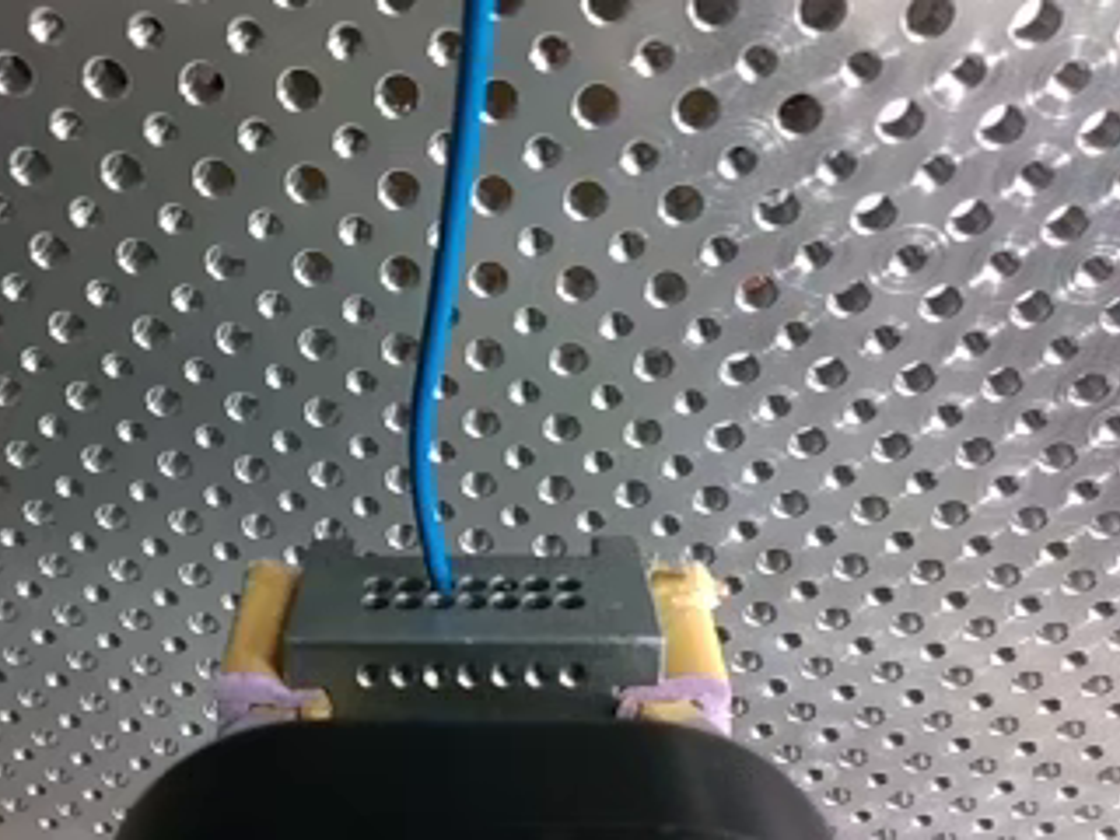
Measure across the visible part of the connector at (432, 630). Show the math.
Physical span ≈ 3.9 cm
Endpoints: (281, 630), (659, 630)
Span in pixels = 659 - 281 = 378 px
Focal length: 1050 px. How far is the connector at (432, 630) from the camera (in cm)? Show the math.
Distance = focal length × physical span / span in pixels = 1050 × 3.9 / 378 = 10.8 cm
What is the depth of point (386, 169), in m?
0.222
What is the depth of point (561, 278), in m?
0.236
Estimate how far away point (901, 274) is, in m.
0.229
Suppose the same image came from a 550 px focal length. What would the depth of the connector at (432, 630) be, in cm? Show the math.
Distance = focal length × physical span / span in pixels = 550 × 3.9 / 378 = 5.7 cm
